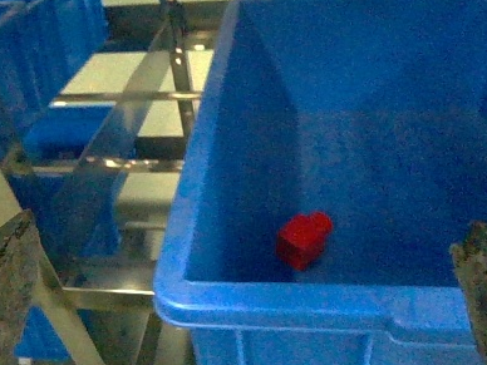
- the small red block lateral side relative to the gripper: Right.
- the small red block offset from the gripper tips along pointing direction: 270 mm.
